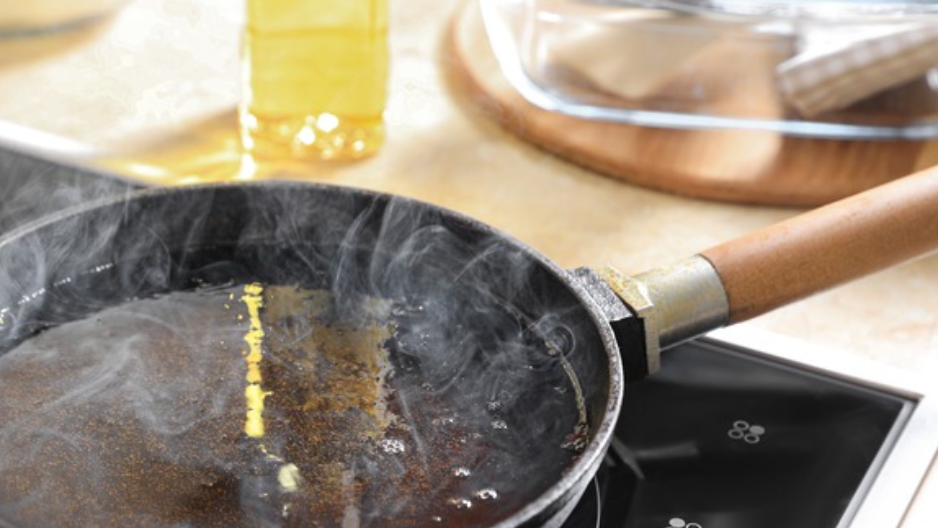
- For this image, determine the depth of the metal ferrule on handle. Measure in centimetres. Format: JSON
- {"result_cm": 74.8}
